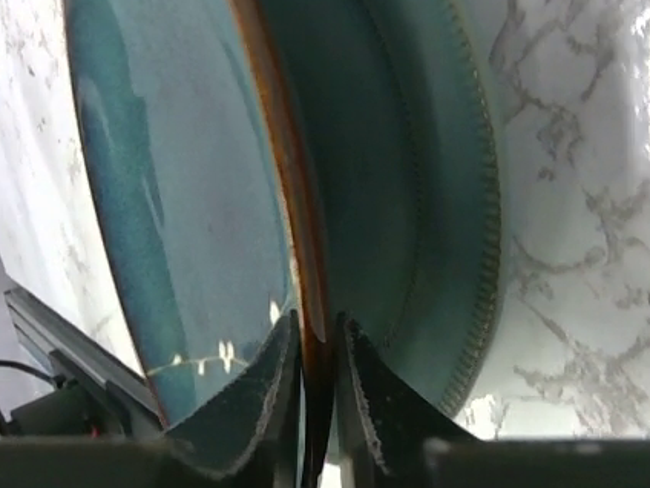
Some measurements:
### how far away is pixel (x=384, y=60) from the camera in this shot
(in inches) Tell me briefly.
From the lens, pixel (x=384, y=60) is about 6 in away.

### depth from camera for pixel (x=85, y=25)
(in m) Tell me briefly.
In camera coordinates, pixel (x=85, y=25) has a depth of 0.23 m.

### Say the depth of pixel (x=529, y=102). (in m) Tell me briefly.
The estimated depth of pixel (x=529, y=102) from the camera is 0.13 m.

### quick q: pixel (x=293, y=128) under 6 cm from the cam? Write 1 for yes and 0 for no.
0

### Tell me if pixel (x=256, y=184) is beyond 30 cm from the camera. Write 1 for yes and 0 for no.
0

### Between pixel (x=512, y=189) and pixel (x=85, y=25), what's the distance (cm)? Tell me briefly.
In the real scene, pixel (x=512, y=189) and pixel (x=85, y=25) are separated by 18 cm, point to point.

